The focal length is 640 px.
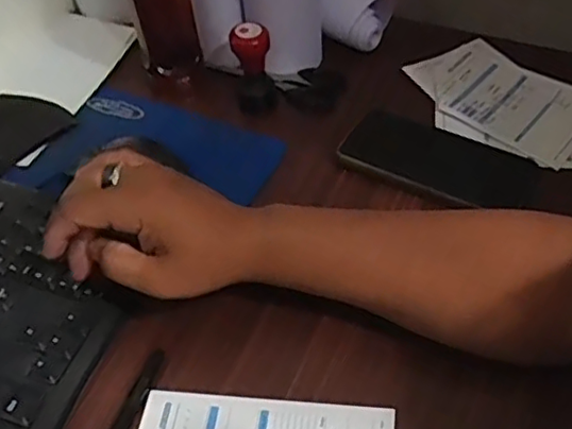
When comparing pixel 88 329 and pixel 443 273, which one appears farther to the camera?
pixel 88 329

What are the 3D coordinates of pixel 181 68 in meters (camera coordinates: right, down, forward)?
(-0.096, -0.134, 0.642)

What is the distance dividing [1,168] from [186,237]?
0.756 feet

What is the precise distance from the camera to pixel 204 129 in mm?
616

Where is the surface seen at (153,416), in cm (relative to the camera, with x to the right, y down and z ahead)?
(-8.6, 13.3, 41.3)

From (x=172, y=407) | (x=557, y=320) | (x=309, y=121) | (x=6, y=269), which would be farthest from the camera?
(x=309, y=121)

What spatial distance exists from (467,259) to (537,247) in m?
0.044

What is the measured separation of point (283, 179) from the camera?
606 millimetres

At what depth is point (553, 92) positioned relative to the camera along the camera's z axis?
0.605 metres

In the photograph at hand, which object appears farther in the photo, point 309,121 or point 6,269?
point 309,121

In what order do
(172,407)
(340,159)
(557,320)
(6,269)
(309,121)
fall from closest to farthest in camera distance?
(557,320)
(172,407)
(6,269)
(340,159)
(309,121)

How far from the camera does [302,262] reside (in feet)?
1.401

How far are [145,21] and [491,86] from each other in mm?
326

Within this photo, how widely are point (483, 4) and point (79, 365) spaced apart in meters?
1.049

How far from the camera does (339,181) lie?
0.567 metres

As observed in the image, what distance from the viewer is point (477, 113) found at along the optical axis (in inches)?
23.69

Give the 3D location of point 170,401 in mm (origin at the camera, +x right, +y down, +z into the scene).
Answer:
(-76, 125, 419)

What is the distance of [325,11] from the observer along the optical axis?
65.9 centimetres

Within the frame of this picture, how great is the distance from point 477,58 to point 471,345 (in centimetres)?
35.4

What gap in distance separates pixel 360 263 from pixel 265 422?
0.121 meters

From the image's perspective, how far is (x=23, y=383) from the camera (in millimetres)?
416

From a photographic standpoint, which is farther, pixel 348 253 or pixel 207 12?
pixel 207 12

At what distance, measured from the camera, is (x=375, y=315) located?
1.446 feet
